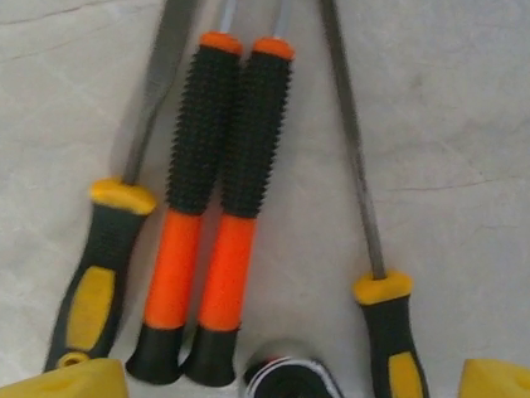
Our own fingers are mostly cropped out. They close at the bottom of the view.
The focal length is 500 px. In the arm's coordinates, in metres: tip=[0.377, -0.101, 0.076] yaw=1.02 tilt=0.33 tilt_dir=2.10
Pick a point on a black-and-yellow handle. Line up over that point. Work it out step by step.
Black-and-yellow handle: at (398, 374)
Spot straight below the gripper: (260, 288)
Gap right in the picture ~ 0.039 m
Gap up in the picture ~ -0.024 m
Picture right, in the arm's axes = (cos(yaw), sin(yaw)) = (cos(1.02), sin(1.02)) = (0.523, 0.852)
Picture up, in the arm's axes = (-sin(yaw), cos(yaw)) = (-0.852, 0.523)
Move = gap right * picture right + gap up * picture up = 0.039 * (0.523, 0.852) + (-0.024) * (-0.852, 0.523) = (0.041, 0.021) m
Goal = tip + move = (0.377, -0.101) + (0.041, 0.021) = (0.418, -0.080) m
Distance to move = sqrt(0.041**2 + 0.021**2) = 0.046 m
Lined up before the move (within 0.02 m)? 0.046 >= 0.02, so no
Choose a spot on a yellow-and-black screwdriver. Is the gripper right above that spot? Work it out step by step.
Yellow-and-black screwdriver: at (90, 311)
Spot straight below the gripper: (260, 288)
Gap right in the picture ~ -0.046 m
Gap up in the picture ~ 0.000 m
Picture right, in the arm's axes = (cos(yaw), sin(yaw)) = (cos(1.02), sin(1.02)) = (0.523, 0.852)
Picture up, in the arm's axes = (-sin(yaw), cos(yaw)) = (-0.852, 0.523)
Move = gap right * picture right + gap up * picture up = -0.046 * (0.523, 0.852) + 0.000 * (-0.852, 0.523) = (-0.024, -0.039) m
Goal = tip + move = (0.377, -0.101) + (-0.024, -0.039) = (0.353, -0.140) m
Distance to move = sqrt((-0.024)**2 + (-0.039)**2) = 0.046 m
Lined up (within 0.02 m)? 0.046 >= 0.02, so no
